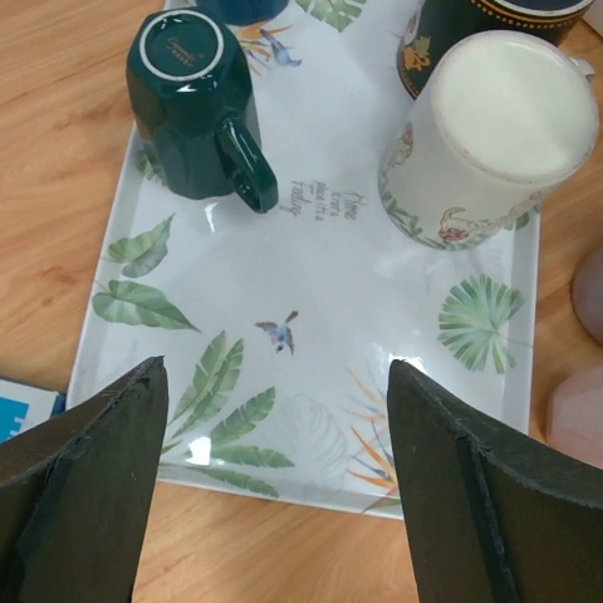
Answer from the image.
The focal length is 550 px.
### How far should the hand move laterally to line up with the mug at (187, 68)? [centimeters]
5.1 centimeters left

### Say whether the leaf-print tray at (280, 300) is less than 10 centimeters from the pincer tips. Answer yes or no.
no

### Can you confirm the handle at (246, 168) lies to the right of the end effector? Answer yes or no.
no

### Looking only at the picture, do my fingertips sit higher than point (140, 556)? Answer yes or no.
yes

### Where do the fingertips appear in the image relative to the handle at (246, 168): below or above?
below

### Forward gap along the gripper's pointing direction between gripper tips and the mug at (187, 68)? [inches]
8.2 inches

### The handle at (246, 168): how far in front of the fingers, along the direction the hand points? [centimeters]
20.0 centimeters

